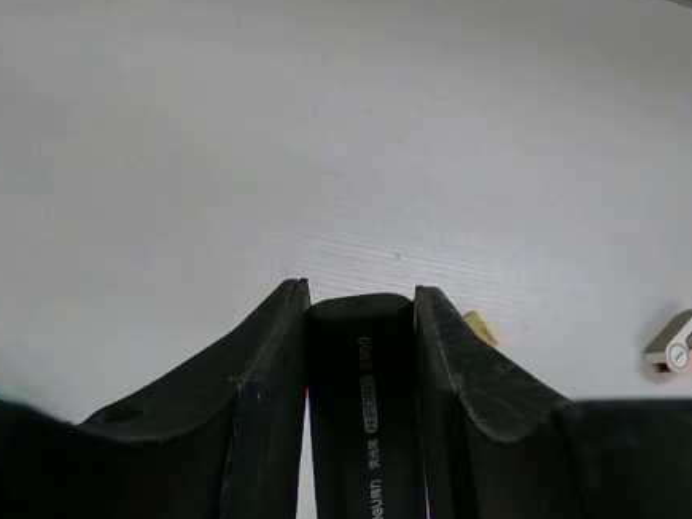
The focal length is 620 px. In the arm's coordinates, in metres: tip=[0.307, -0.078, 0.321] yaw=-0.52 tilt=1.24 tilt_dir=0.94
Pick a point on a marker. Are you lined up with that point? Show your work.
Marker: pixel (361, 355)
Where the gripper would land if lowered vertically: (364, 296)
Error right in the picture ≈ -0.002 m
Error up in the picture ≈ -0.015 m
Picture right, in the arm's axes = (cos(yaw), sin(yaw)) = (cos(-0.52), sin(-0.52)) = (0.868, -0.497)
Picture up, in the arm's axes = (-sin(yaw), cos(yaw)) = (0.497, 0.868)
Move = error right × picture right + error up × picture up = -0.002 × (0.868, -0.497) + (-0.015) × (0.497, 0.868) = (-0.009, -0.012) m
Target = tip + move = (0.307, -0.078) + (-0.009, -0.012) = (0.298, -0.090) m
Distance to move = √((-0.009)² + (-0.012)²) = 0.015 m
Lined up (within 0.02 m)? 0.015 < 0.02, so yes
